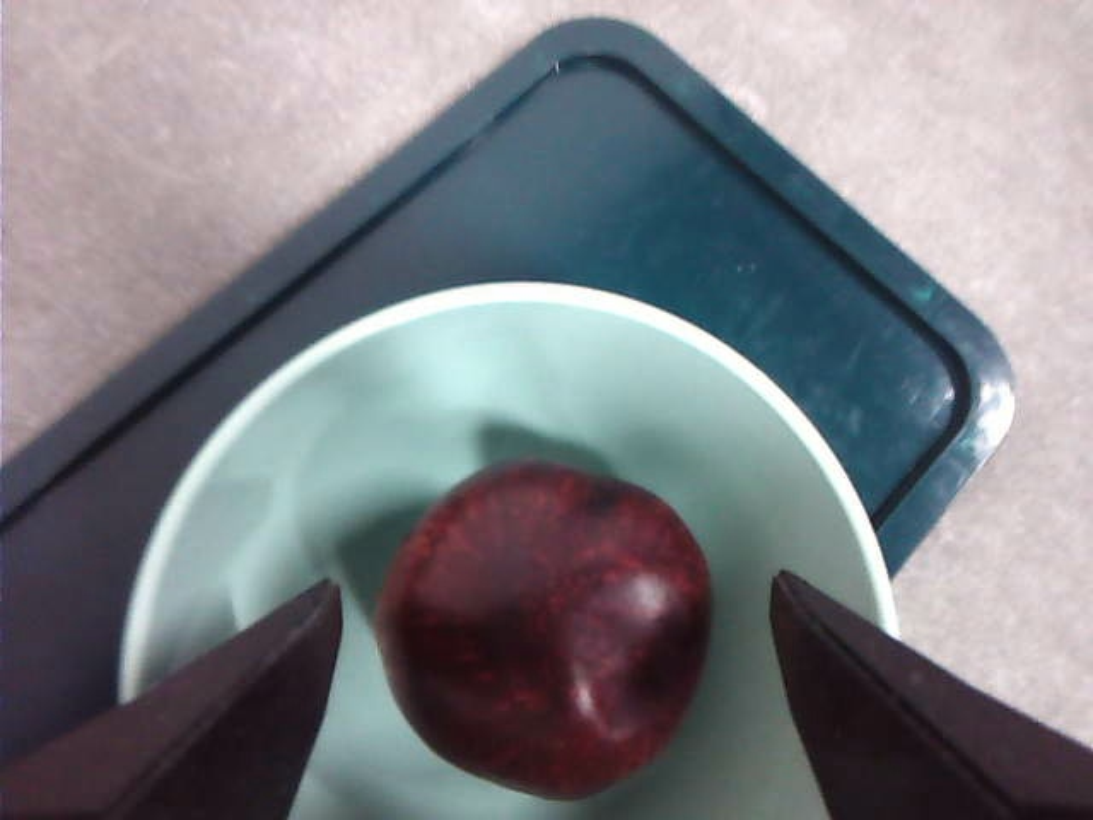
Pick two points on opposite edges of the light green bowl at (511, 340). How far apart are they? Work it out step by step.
True span: about 12.0 cm
Opposite edges: (146, 551), (880, 551)
Apparent span = 880 - 146 = 734 px
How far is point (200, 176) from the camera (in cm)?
20.1
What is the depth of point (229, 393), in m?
0.186
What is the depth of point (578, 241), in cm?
20.5
